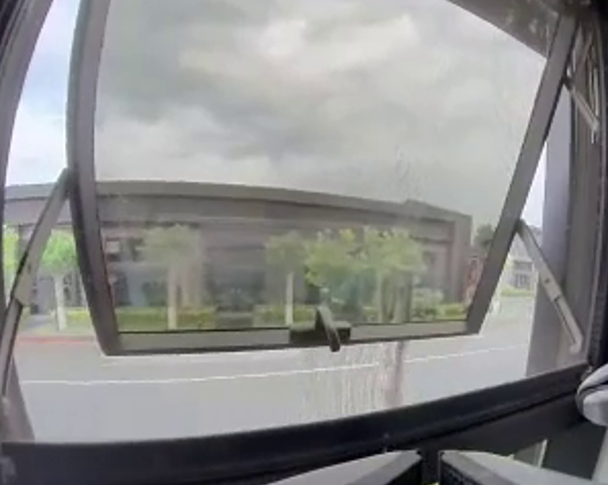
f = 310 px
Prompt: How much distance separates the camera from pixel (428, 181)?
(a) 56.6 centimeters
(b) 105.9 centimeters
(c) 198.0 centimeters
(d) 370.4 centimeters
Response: a

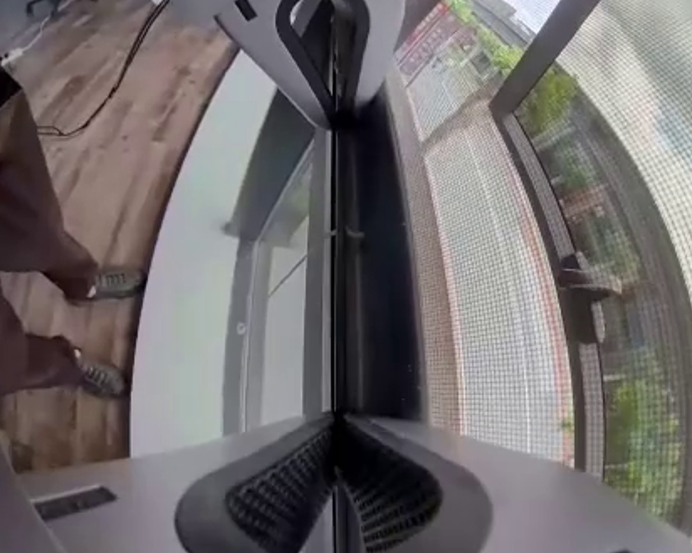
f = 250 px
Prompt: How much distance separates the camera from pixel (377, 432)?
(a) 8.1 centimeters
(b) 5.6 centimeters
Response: a

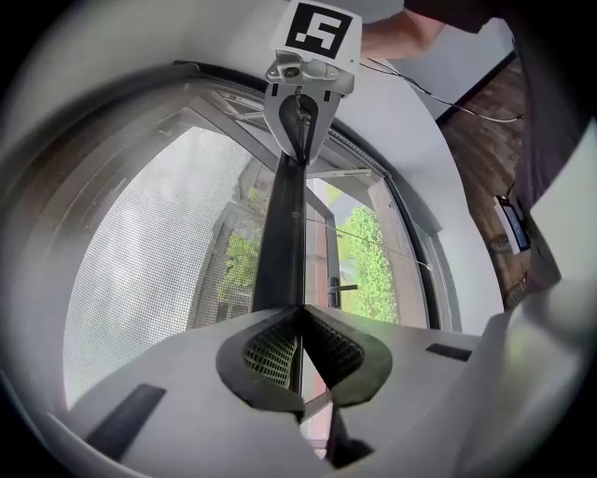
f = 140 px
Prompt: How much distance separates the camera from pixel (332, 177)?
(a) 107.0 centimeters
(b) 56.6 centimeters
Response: b

